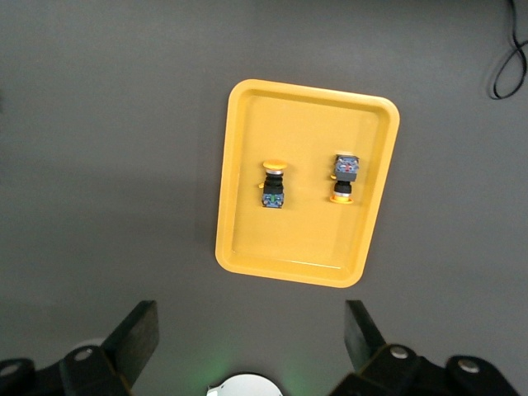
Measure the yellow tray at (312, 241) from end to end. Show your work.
Real size ≈ 33.2 cm
Edge pixels: (289, 279), (317, 88)
Size in the image = √((317 - 289)² + (279 - 88)²) = 193 px
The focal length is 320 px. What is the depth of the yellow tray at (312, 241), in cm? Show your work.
Distance from the camera = focal length × real size / size in the image = 320 × 33.2 / 193 = 55.0 cm
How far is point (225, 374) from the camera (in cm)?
69.0
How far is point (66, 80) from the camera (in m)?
0.53
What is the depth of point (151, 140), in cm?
55.0
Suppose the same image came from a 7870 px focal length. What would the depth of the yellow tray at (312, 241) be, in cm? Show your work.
Distance from the camera = focal length × real size / size in the image = 7870 × 33.2 / 193 = 1353.8 cm
